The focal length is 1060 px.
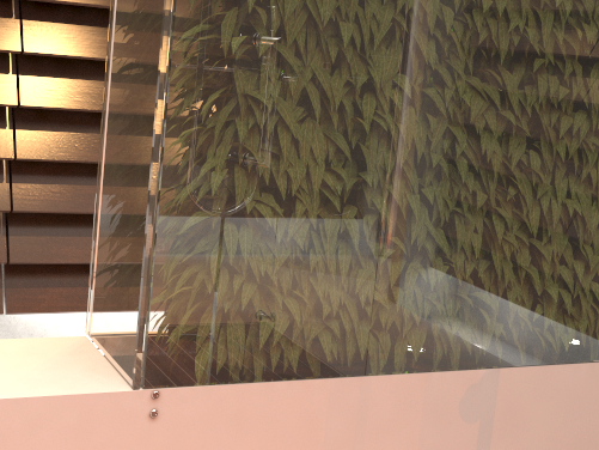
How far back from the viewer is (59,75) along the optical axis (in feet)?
12.6

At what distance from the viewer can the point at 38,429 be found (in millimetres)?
1953

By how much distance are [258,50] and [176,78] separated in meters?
0.17

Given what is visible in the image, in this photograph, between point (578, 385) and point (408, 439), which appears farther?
point (578, 385)

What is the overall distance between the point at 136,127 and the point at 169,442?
2.00 feet

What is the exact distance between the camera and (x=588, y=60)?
91.7 inches

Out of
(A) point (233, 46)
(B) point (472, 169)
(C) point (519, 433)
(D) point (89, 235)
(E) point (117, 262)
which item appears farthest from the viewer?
(D) point (89, 235)

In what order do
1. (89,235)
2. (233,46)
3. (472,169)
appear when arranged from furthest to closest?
(89,235)
(472,169)
(233,46)

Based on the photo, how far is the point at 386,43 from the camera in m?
2.10

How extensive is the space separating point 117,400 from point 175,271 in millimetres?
264

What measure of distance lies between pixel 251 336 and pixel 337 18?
0.65m

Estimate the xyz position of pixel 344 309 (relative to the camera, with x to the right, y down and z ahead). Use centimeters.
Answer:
(9, 17, 218)

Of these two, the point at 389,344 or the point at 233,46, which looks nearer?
the point at 233,46

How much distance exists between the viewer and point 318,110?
81.2 inches

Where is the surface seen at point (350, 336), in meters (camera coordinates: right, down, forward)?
(0.11, 0.23, 2.20)

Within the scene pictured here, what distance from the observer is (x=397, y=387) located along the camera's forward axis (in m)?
2.28

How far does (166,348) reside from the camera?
2028 millimetres

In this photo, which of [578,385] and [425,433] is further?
[578,385]

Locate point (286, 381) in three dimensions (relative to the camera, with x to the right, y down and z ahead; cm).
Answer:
(-3, 31, 216)

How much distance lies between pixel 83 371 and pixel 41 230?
6.31ft

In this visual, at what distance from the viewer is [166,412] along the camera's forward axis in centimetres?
206

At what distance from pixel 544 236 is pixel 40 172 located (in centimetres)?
215

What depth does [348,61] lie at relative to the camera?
2071 mm
